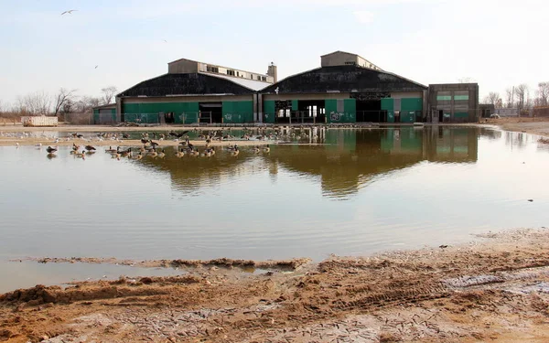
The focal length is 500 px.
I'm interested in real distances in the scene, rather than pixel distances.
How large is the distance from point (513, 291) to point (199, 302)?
158 inches

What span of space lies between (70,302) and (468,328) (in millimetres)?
4789

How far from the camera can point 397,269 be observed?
7.54 meters

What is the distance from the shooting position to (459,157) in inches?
975

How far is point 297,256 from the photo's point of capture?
28.0 ft

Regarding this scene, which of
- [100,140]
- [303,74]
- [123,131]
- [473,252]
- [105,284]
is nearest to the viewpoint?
[105,284]

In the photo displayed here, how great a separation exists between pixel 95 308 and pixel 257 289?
2054 millimetres

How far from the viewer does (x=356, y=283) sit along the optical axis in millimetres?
6879

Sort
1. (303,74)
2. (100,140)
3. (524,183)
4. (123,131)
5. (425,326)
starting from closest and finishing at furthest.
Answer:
(425,326), (524,183), (100,140), (123,131), (303,74)

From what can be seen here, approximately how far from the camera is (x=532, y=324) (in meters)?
5.48

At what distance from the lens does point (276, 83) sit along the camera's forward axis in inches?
2923

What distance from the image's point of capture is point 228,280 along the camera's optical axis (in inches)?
286

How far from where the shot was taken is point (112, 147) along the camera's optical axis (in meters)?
32.6

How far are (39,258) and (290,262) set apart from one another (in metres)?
4.24

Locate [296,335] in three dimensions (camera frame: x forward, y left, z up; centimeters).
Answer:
(530, -23, -173)

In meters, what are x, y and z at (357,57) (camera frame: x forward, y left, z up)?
(75.50, -12.45, 17.19)

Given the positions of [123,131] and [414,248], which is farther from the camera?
[123,131]

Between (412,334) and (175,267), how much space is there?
13.1ft

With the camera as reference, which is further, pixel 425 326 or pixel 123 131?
pixel 123 131

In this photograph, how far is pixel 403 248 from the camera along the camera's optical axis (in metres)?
8.95

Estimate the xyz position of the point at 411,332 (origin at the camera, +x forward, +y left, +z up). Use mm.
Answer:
(5344, -1455, -1713)

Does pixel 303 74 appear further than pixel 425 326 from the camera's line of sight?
Yes

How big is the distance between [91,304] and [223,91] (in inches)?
2810
